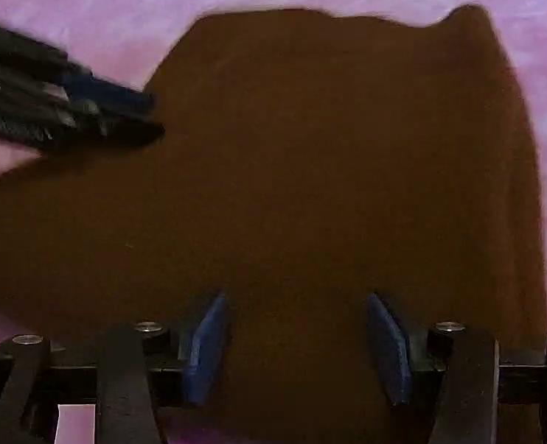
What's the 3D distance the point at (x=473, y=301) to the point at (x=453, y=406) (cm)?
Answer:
approx 7.8 cm
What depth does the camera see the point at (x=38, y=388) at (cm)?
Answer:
I'd estimate 7.9 cm.
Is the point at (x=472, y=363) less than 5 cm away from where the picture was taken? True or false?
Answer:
False
